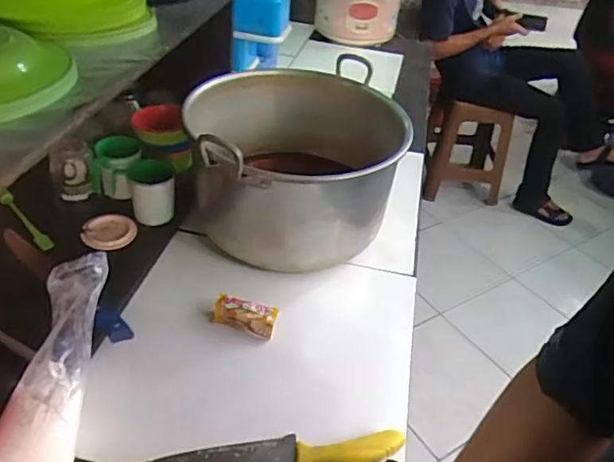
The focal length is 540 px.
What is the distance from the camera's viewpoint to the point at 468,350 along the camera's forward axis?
195.7cm

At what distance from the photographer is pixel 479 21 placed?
230.6 centimetres

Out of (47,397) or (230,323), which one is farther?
(230,323)

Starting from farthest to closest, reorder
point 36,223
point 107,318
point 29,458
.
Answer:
1. point 36,223
2. point 107,318
3. point 29,458

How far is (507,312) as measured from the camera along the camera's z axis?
217.2 cm

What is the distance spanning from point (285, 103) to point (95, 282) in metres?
0.508

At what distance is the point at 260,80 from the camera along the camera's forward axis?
939mm

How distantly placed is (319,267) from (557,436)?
506 mm

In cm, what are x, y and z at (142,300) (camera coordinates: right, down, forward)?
(-22.7, 9.6, 74.5)

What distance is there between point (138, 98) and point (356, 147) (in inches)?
17.24

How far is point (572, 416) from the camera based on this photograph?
381 millimetres

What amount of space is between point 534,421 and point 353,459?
26.6cm

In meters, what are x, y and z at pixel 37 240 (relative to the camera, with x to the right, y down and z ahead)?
(-0.415, 0.015, 0.831)

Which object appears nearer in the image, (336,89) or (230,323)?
(230,323)

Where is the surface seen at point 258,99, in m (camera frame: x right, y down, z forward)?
(-0.088, -0.236, 0.969)

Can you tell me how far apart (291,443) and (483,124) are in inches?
93.41

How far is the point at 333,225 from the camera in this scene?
79.5 centimetres

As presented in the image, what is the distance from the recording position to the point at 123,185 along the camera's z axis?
0.912 metres

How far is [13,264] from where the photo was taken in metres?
0.797

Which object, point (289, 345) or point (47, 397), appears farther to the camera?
point (289, 345)

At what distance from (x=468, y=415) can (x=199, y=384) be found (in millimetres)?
1183

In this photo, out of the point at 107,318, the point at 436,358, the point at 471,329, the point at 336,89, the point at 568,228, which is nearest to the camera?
the point at 107,318

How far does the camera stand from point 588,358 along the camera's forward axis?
1.220 feet
